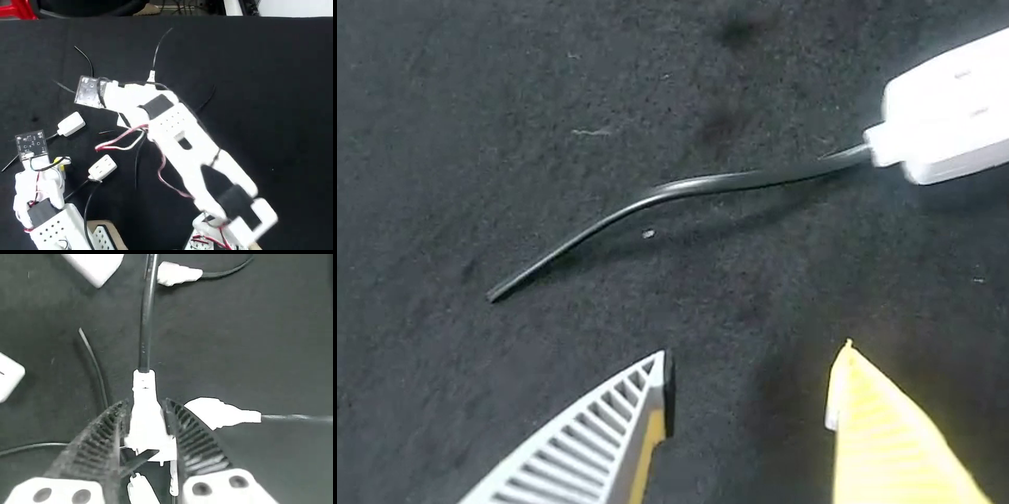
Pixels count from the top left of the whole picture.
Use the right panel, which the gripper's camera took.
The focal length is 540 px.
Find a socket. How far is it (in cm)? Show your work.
Pixel: (994, 97)
Edge pixels: (962, 45), (1004, 162)
Span in pixels = sqrt((1004 - 962)**2 + (162 - 45)**2) = 124 px
Actual span ~ 3.4 cm
Depth = focal length * actual span / span in pixels = 540 * 3.4 / 124 = 14.8 cm
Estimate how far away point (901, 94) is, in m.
0.151
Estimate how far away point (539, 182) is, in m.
0.193
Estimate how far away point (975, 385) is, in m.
0.144
